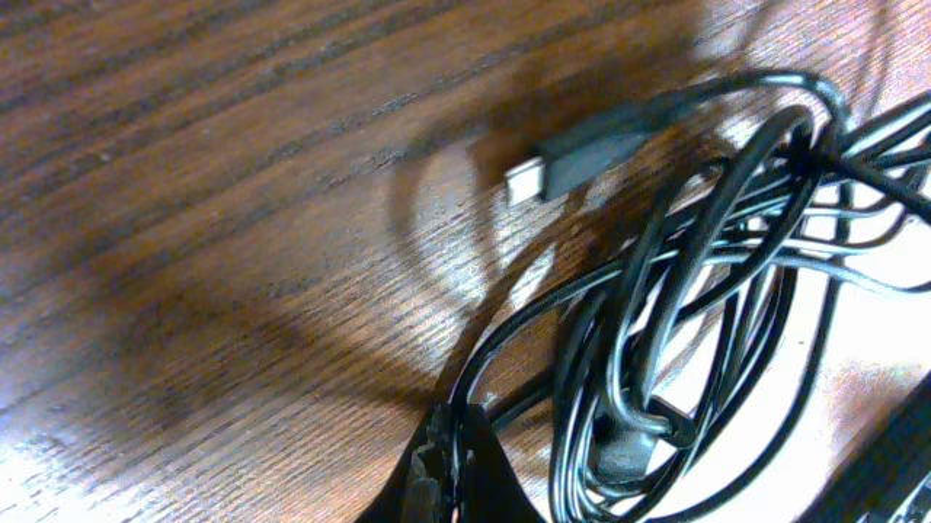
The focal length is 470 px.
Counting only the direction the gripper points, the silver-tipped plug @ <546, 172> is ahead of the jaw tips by 0.6 inches.
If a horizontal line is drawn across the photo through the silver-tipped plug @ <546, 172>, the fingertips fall below it.
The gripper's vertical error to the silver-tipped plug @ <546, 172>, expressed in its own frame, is 1.9 inches up.
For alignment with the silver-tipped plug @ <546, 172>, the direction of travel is right.
